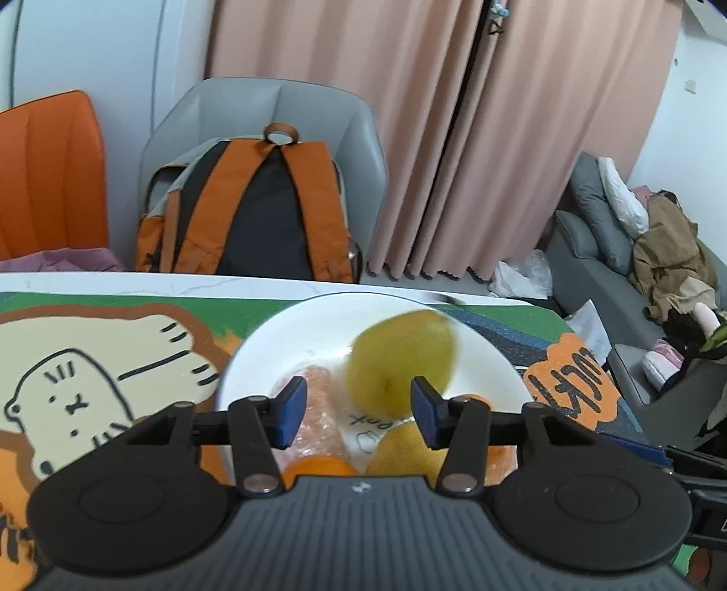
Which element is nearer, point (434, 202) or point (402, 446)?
point (402, 446)

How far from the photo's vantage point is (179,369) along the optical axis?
21.2 cm

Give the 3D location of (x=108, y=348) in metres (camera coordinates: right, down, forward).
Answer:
(-0.196, 0.040, 0.204)

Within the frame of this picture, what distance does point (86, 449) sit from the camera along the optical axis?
0.463 feet

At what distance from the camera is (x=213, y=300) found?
0.275 meters

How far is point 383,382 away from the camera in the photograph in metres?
0.193

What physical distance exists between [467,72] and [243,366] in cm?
142.0

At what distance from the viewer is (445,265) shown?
1737 millimetres

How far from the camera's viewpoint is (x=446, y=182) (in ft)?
4.536

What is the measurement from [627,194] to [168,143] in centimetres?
206.3

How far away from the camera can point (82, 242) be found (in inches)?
23.60

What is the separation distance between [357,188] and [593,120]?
1.642m

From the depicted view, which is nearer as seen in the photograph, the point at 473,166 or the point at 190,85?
the point at 190,85

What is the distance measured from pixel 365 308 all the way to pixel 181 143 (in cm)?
51.0

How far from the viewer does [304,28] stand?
0.911m

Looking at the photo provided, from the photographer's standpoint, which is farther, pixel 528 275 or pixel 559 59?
pixel 528 275

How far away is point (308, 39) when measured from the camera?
3.098 ft

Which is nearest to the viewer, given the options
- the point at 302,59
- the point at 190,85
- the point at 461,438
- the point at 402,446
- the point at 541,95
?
the point at 461,438

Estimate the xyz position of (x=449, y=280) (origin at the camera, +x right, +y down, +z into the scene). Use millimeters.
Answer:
(461, -80, 1778)

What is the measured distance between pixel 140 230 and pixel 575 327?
163.0 centimetres

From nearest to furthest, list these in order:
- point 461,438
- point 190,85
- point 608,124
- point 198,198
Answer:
point 461,438 → point 198,198 → point 190,85 → point 608,124

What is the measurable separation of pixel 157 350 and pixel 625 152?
2.455 metres

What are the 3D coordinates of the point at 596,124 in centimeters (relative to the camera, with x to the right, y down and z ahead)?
(130.1, -96.1, 137.5)
